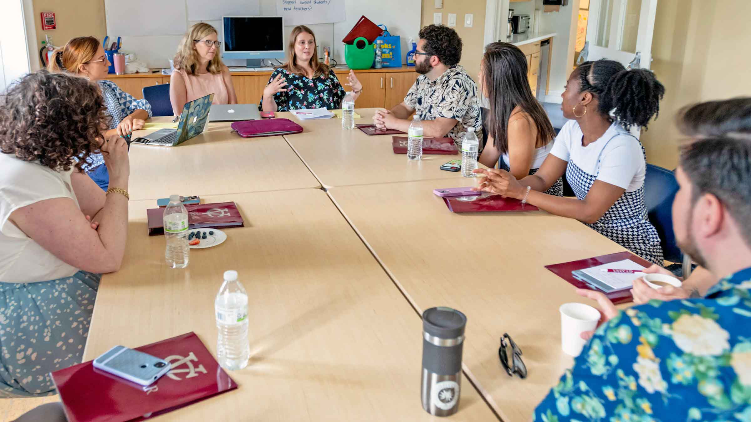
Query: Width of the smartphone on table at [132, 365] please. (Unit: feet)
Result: About 0.2 feet
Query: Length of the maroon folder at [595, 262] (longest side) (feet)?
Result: About 0.9 feet
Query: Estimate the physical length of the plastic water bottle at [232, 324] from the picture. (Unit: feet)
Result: About 0.7 feet
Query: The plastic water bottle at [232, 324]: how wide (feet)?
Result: About 0.2 feet
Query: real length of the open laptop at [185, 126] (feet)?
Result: About 1.1 feet
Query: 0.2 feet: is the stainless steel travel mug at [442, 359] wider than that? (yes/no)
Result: Yes
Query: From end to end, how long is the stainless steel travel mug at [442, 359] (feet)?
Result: About 0.7 feet
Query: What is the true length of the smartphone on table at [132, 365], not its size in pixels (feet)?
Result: About 0.5 feet
